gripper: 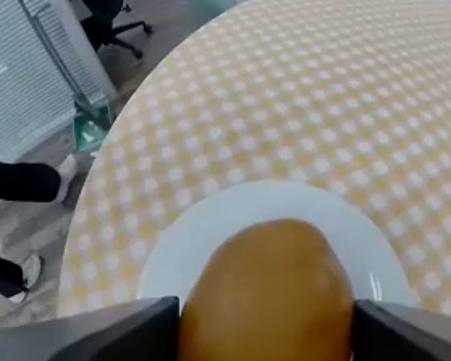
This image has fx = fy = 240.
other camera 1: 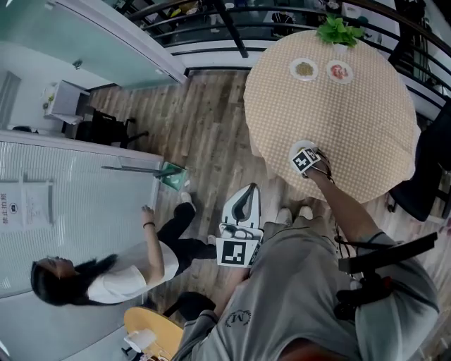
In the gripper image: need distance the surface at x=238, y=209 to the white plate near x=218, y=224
Somewhere around 1.5 cm.
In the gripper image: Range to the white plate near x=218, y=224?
About 14.8 cm.
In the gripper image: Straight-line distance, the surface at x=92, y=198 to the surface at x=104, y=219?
I'd say 2.2 cm.
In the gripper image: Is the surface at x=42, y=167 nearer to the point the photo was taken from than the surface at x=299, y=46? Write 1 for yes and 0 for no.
0
